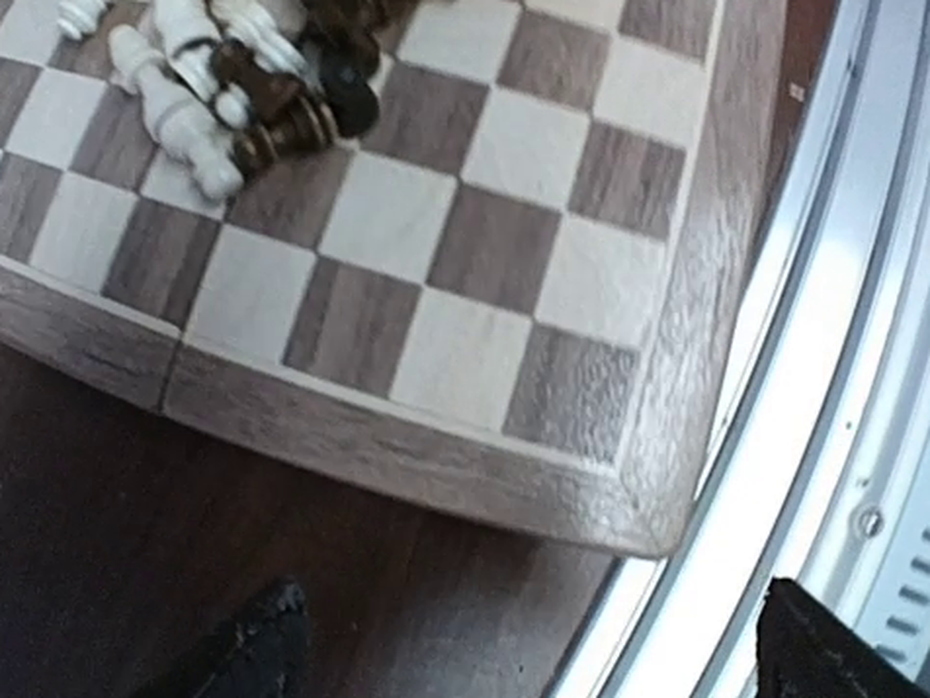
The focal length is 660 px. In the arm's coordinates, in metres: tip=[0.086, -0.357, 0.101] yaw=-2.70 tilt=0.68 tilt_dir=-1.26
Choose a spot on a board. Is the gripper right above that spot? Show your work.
Board: pixel (464, 311)
Where the gripper would land: (499, 538)
Offset right in the image ≈ -0.012 m
Offset up in the image ≈ 0.062 m
Image right, in the arm's axes = (cos(yaw), sin(yaw)) = (cos(-2.70), sin(-2.70)) = (-0.904, -0.427)
Image up, in the arm's axes = (-sin(yaw), cos(yaw)) = (0.427, -0.904)
Move = offset right × image right + offset up × image up = -0.012 × (-0.904, -0.427) + 0.062 × (0.427, -0.904) = (0.037, -0.051) m
Goal = tip + move = (0.086, -0.357) + (0.037, -0.051) = (0.123, -0.408) m
Length of the move = √(0.037² + (-0.051)²) = 0.063 m
Lined up (within 0.02 m)? 0.063 ≥ 0.02, so no
